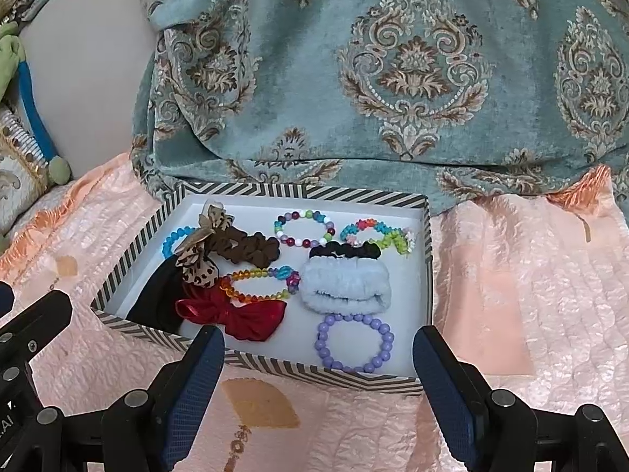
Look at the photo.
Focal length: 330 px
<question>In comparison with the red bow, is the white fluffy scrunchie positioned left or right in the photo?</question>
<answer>right</answer>
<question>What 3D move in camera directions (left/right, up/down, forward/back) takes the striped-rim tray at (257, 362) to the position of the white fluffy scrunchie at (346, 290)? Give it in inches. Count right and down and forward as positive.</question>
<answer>+2.9, -2.1, +1.5</answer>
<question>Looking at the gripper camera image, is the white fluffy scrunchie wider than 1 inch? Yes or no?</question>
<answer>yes</answer>
